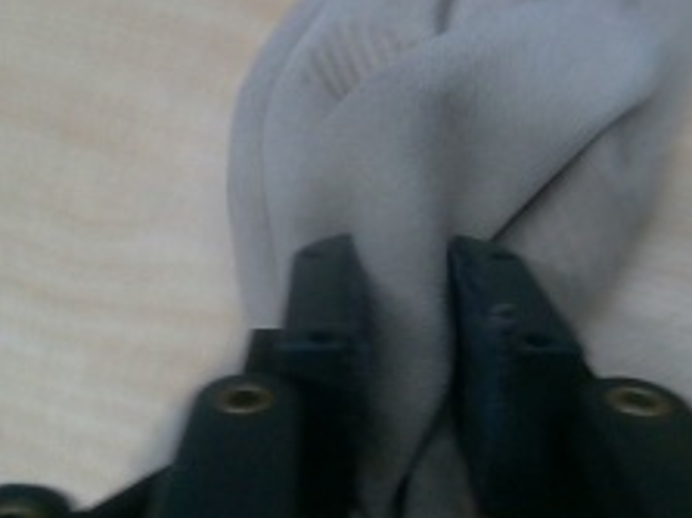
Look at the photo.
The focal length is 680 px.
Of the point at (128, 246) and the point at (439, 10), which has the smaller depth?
The point at (439, 10), it seems.
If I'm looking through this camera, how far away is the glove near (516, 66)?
Maybe 0.100 m.
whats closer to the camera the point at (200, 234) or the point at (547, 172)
It's the point at (547, 172).
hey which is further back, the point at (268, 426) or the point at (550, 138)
That would be the point at (550, 138).
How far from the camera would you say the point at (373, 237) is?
I'd estimate 0.091 m.
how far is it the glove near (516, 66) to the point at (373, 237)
My estimate is 0.034 m.
